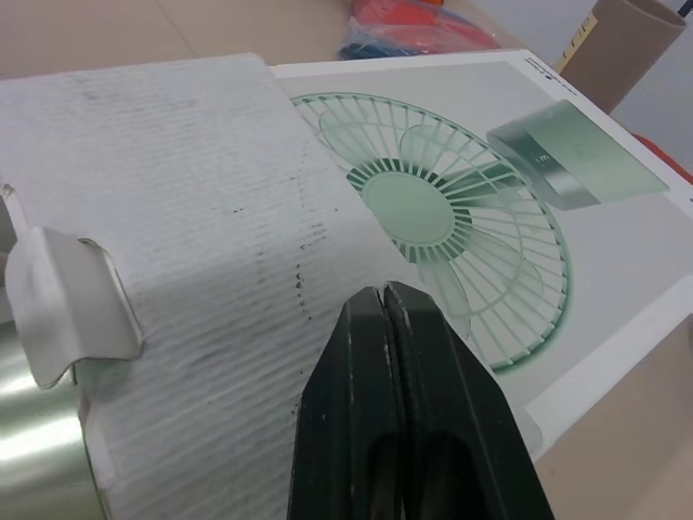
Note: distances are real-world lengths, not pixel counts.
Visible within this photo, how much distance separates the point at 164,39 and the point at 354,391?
0.333 metres

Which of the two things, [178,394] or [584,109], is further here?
[584,109]

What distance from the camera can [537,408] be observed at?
0.100 m

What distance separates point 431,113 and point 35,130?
12.7 centimetres

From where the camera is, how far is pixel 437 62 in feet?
0.632

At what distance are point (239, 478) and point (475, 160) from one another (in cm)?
12.5

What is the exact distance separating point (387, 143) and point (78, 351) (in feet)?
0.354

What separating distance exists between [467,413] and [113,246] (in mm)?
82

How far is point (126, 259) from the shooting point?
0.094 m

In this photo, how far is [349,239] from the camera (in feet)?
0.375

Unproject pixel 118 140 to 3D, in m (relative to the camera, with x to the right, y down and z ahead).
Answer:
(-0.062, -0.033, 0.114)

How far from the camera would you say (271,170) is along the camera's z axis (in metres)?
0.122

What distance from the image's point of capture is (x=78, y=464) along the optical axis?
74mm

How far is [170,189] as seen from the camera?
4.30 inches

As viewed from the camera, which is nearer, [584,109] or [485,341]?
[485,341]

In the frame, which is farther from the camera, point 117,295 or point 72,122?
point 72,122

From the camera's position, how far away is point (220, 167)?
11.8 cm

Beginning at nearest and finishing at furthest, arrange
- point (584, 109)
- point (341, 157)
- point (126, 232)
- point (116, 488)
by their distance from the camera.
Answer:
point (116, 488) < point (126, 232) < point (341, 157) < point (584, 109)

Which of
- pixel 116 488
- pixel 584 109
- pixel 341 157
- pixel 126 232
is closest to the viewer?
pixel 116 488

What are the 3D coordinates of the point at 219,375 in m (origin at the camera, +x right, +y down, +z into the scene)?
(-0.026, 0.022, 0.084)

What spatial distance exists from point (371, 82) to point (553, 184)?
0.258ft

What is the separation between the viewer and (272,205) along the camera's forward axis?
0.115 m

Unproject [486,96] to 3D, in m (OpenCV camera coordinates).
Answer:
(0.060, -0.072, 0.185)
